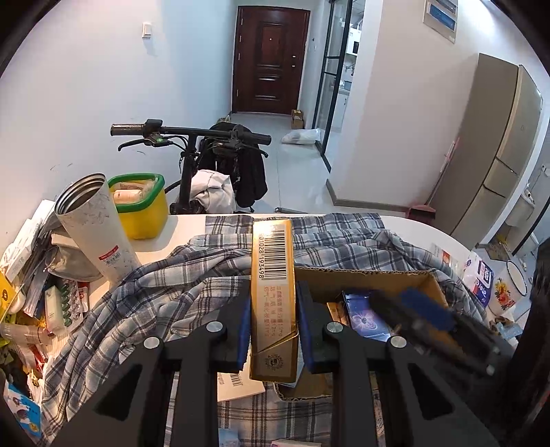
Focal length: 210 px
Input: Toward which side of the frame must the cardboard box at pixel (274, 337) be moved to get to the plaid shirt at pixel (165, 298)? Say left or right.
Output: left
Input: Does the cardboard box at pixel (274, 337) measure over 1 centimeter across?
Output: yes
Input: depth check: moving the cardboard box at pixel (274, 337) to the plaid shirt at pixel (165, 298), does it go closer to the camera or farther from it?
Output: farther
